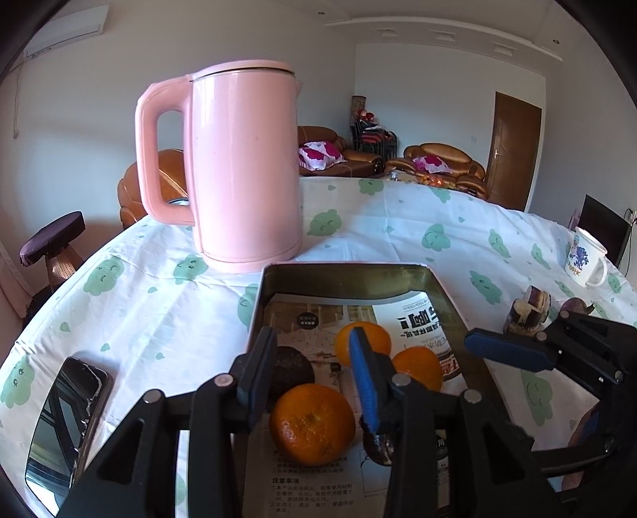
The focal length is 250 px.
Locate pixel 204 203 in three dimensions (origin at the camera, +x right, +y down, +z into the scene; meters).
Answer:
(-0.113, -0.073, 0.232)

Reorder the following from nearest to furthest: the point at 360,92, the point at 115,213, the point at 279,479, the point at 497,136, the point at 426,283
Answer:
the point at 279,479 → the point at 426,283 → the point at 115,213 → the point at 497,136 → the point at 360,92

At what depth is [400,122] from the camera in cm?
347.3

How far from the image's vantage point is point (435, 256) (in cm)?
31.1

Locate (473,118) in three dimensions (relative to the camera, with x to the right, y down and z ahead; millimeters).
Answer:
(2622, -2508, 2702)

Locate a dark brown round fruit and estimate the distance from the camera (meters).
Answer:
(293, 365), 0.146 meters

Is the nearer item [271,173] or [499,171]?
[271,173]

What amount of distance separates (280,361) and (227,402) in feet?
0.25

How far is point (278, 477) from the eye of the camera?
10.1cm

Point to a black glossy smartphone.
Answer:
(67, 419)

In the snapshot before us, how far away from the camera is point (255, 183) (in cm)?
23.1

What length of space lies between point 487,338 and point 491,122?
4456 mm

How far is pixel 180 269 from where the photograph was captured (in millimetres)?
265

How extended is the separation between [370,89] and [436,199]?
452.2 cm

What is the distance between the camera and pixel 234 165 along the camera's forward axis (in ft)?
0.70

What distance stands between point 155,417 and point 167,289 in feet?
0.70

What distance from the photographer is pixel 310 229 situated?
0.36 metres

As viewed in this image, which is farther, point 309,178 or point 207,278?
point 309,178

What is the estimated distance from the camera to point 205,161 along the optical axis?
208 millimetres
